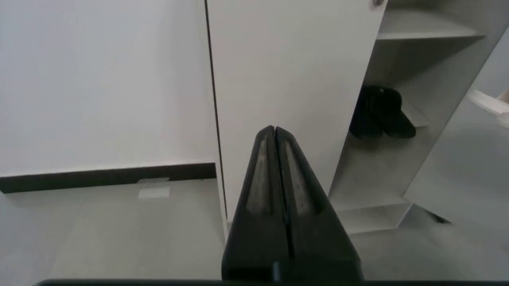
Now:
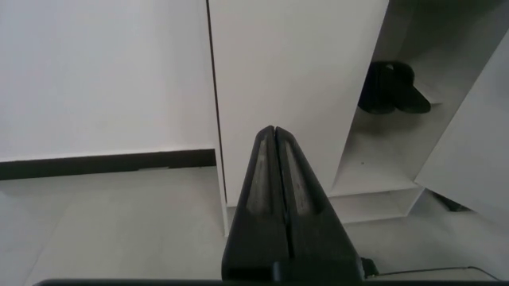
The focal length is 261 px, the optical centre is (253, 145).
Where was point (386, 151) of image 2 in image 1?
[377, 166]
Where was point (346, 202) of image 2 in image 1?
[339, 214]
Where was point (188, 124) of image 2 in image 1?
[189, 140]
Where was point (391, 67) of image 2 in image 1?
[382, 90]
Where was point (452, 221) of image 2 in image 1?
[440, 232]
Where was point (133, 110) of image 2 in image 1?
[137, 128]
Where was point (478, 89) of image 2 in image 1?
[459, 116]
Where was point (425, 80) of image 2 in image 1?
[413, 103]
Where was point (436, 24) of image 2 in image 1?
[422, 52]
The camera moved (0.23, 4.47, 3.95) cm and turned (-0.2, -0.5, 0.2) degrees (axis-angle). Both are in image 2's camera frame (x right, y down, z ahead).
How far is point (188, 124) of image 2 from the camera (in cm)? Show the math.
In image 1: (189, 140)
Lens distortion: small
Without the rotation = (189, 140) rotated by (0.2, 0.5, -0.2) degrees = (191, 139)
Parallax in y = 139 - 124 = 15 px
Pixels from centre = 139 - 145 = -6 px
Depth = (focal length · move down - pixels from centre · move ahead) / parallax = (261 · 4.47 - (-6) · 3.95) / 15 = (1166.67 - (-23.7)) / 15 = 1190.37 / 15 = 79.4 cm
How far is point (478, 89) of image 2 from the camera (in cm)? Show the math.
In image 1: (459, 116)
Lens distortion: small
Without the rotation = (459, 116) rotated by (0.2, 0.5, -0.2) degrees = (463, 114)
Parallax in y = 114 - 89 = 25 px
Pixels from centre = 114 - 145 = -31 px
Depth = (focal length · move down - pixels from centre · move ahead) / parallax = (261 · 4.47 - (-31) · 3.95) / 25 = (1166.67 - (-122.45)) / 25 = 1289.12 / 25 = 51.6 cm
